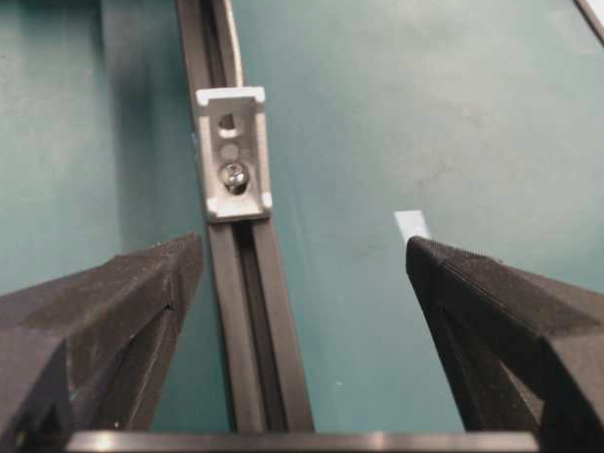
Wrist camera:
For pixel (485, 103) versus the fitting seen at (233, 157), closer to the camera is the fitting seen at (233, 157).
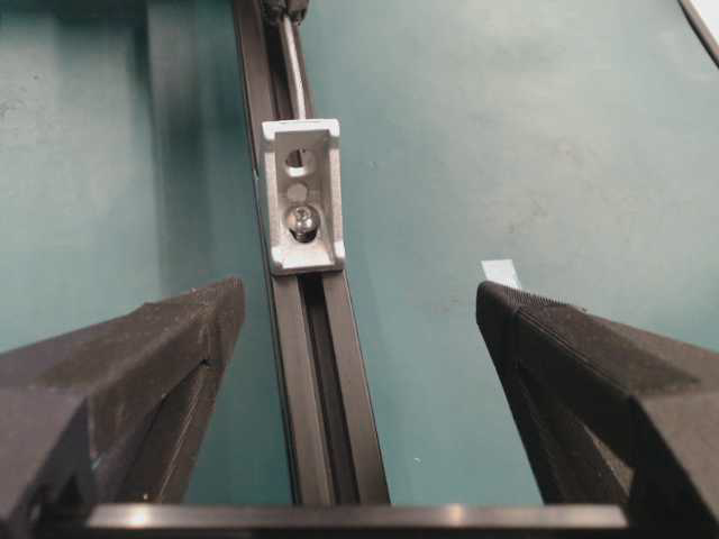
For pixel (433, 153) versus the fitting seen at (301, 197), closer to the camera is the fitting seen at (301, 197).
